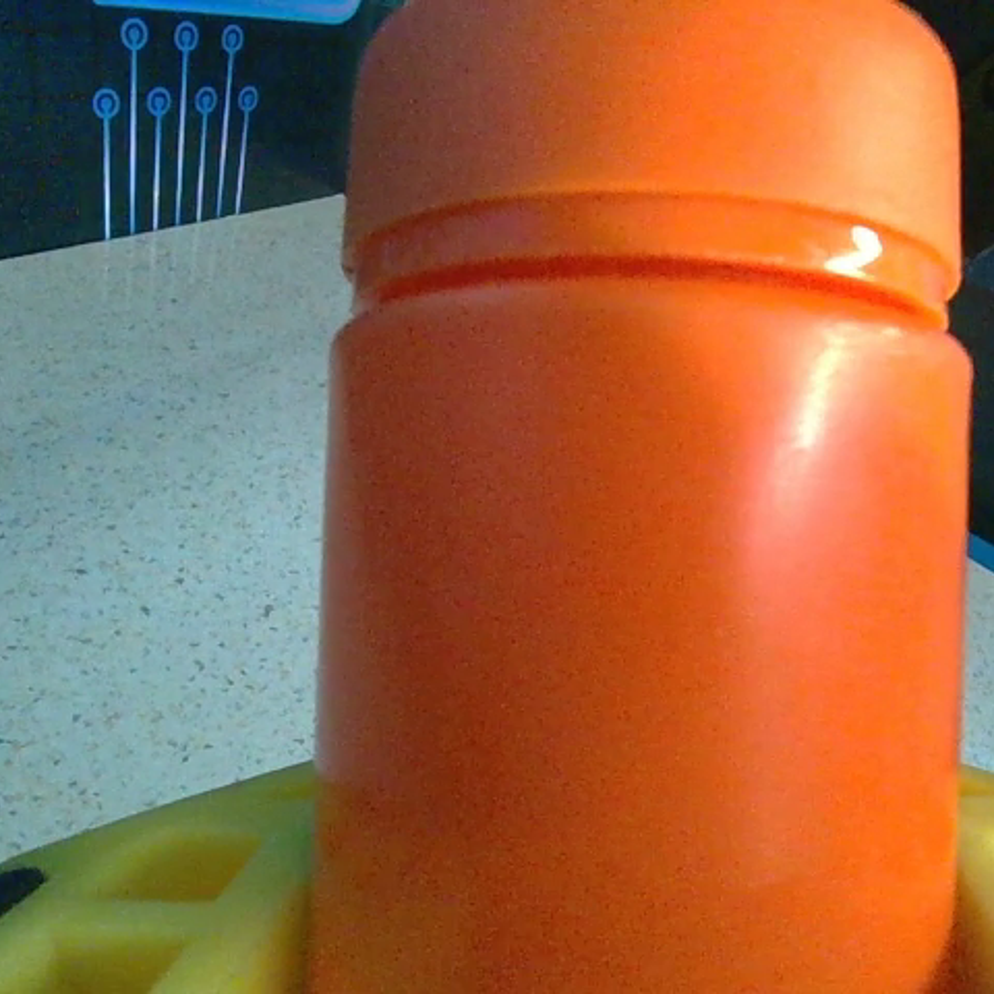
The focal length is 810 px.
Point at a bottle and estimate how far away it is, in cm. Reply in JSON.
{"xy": [640, 541], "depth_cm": 4.8}
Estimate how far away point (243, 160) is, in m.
0.587
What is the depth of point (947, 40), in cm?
11.7
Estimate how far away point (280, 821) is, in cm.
6.8
